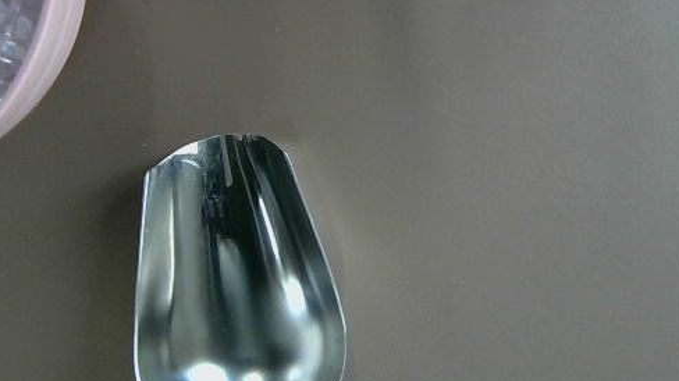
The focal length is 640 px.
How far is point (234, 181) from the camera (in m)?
0.311
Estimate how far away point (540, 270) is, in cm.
33.1
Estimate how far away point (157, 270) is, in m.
0.301
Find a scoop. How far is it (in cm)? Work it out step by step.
Position in the image: (237, 296)
Opposite edges: (135, 294), (338, 294)
Size in the image = 338 - 135 = 203 px
Actual size ≈ 9.4 cm
Depth = focal length × actual size / size in the image = 640 × 9.4 / 203 = 29.6 cm
